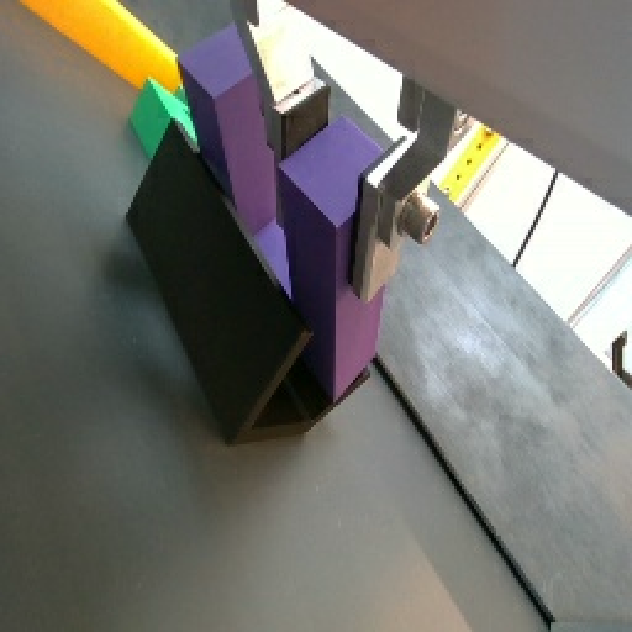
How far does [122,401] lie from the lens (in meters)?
0.131

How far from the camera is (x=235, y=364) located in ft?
0.517

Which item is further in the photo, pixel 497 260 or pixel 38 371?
pixel 497 260

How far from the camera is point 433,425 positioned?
34.3 centimetres

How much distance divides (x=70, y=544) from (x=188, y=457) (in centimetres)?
4.7

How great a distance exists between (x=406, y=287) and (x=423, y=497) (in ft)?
0.623

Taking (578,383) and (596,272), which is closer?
(578,383)

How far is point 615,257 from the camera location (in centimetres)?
48.3

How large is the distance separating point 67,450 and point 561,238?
2.006ft

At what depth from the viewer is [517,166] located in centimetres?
57.6

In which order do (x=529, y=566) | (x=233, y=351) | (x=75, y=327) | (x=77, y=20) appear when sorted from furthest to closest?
(x=77, y=20), (x=529, y=566), (x=233, y=351), (x=75, y=327)

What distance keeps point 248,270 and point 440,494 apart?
8.47 inches

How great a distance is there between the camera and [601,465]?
33.6 cm

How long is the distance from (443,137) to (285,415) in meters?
0.119

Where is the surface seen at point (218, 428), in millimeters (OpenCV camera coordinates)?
(-37, 34, 159)

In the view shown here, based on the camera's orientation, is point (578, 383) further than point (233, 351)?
Yes

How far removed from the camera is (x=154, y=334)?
0.543 ft

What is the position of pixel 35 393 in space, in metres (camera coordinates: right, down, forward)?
(-0.079, 0.016, 0.110)

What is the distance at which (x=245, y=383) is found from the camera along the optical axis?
154 mm

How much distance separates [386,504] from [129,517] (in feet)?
0.499

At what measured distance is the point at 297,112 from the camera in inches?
5.02

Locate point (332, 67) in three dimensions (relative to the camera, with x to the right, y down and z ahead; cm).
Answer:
(4.6, -36.6, 74.8)

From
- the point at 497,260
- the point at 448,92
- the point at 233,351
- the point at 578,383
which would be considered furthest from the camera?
the point at 497,260
